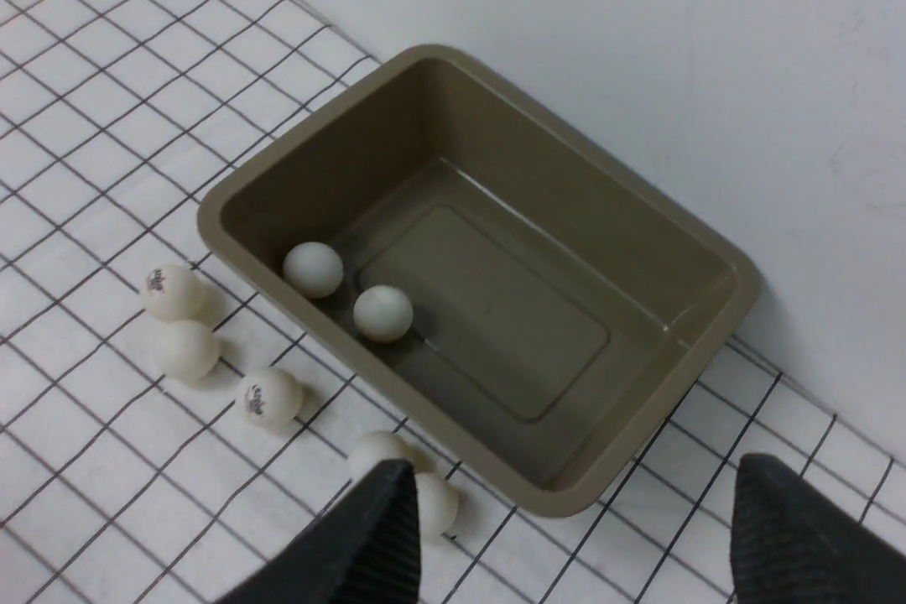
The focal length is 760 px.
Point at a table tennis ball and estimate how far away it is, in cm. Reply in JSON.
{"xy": [311, 262], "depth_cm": 51.6}
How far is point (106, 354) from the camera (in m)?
0.513
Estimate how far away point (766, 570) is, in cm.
10.3
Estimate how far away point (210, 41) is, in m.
0.645
